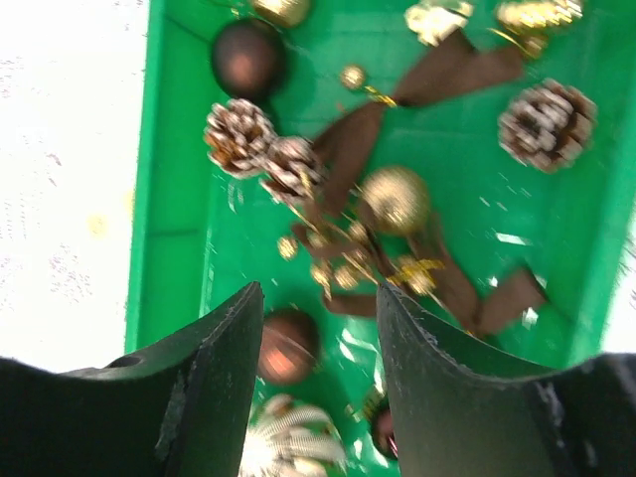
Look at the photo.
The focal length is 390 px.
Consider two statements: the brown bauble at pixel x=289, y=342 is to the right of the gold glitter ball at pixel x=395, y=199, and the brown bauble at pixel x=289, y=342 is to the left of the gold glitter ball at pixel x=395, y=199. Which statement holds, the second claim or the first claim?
the second claim
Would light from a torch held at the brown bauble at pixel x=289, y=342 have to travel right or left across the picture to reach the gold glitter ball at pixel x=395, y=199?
right
